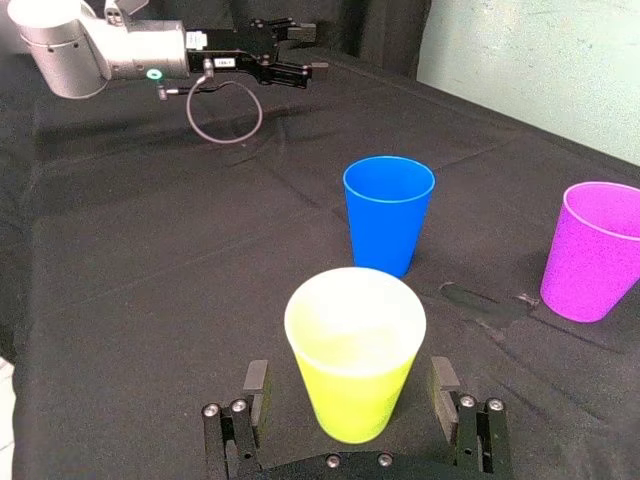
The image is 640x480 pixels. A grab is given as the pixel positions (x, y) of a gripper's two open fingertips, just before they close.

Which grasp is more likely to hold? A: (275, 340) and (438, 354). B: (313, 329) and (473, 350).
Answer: A

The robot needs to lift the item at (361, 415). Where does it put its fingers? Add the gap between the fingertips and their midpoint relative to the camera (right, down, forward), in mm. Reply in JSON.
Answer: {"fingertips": [[271, 348], [441, 357]], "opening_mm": 83, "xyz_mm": [15, 52, 194]}

